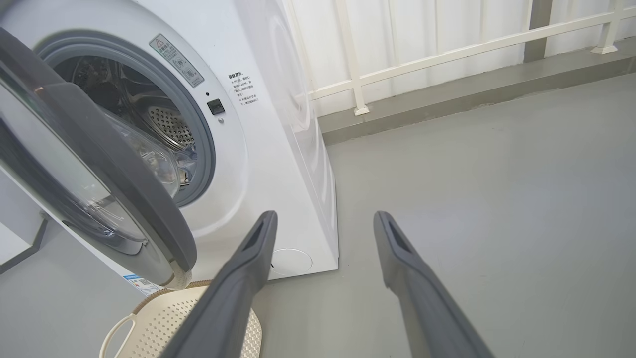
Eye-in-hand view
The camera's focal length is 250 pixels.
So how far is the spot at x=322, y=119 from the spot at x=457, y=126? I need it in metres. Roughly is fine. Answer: 0.60
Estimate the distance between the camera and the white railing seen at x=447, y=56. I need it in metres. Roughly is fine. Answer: 1.03
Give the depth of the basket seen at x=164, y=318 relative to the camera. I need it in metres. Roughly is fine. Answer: 0.53
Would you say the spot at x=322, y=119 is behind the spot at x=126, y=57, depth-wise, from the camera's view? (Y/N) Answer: Y
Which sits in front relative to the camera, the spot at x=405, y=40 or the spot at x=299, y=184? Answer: spot at x=299, y=184
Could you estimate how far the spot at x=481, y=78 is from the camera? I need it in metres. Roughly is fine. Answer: 1.12
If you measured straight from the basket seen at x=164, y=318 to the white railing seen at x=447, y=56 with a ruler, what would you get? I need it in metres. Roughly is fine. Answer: 1.34
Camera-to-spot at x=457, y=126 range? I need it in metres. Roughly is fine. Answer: 0.98
